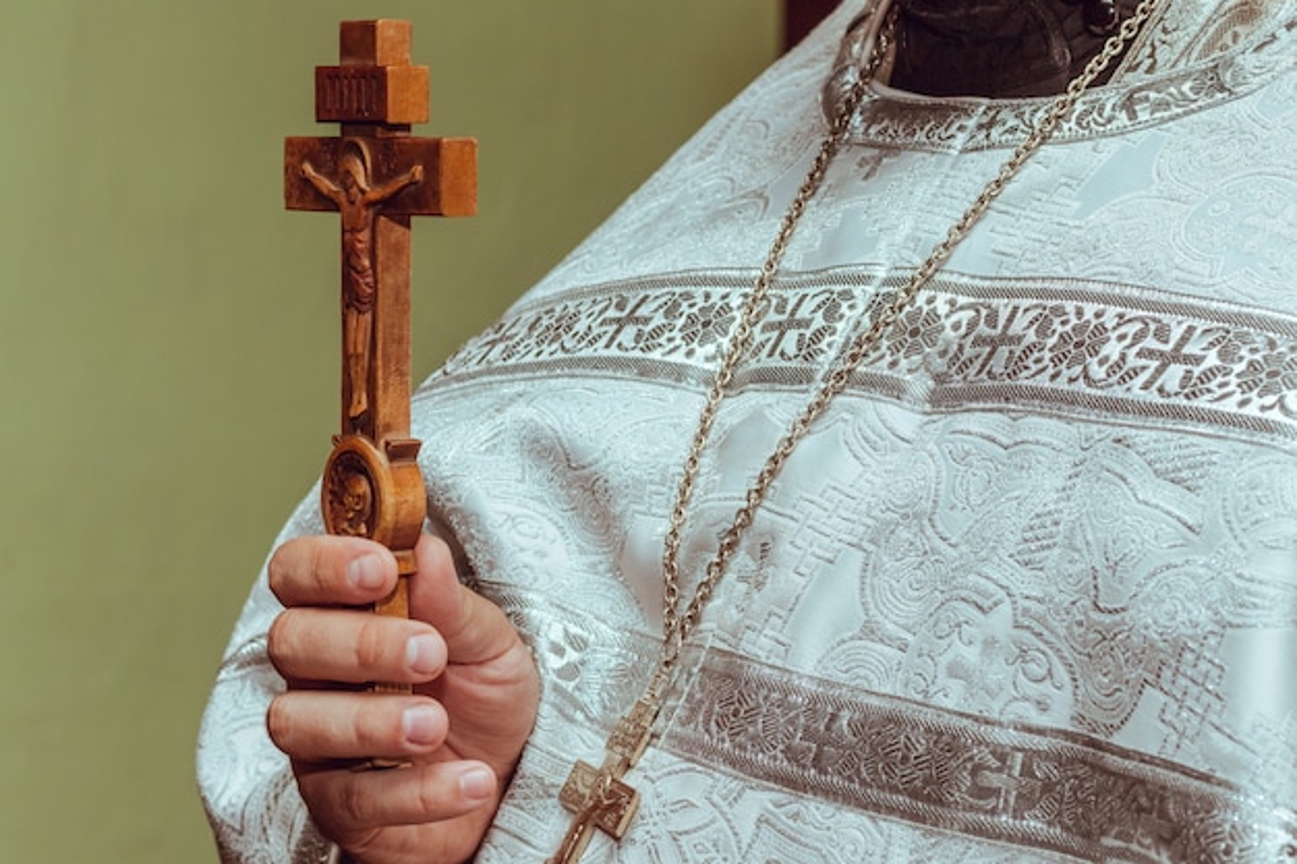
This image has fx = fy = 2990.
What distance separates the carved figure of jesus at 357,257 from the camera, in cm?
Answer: 85.0 cm
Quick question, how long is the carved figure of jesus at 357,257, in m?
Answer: 0.079 m
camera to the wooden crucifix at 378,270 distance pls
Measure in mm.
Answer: 848 mm
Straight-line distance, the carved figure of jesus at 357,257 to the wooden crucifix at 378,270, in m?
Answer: 0.007 m
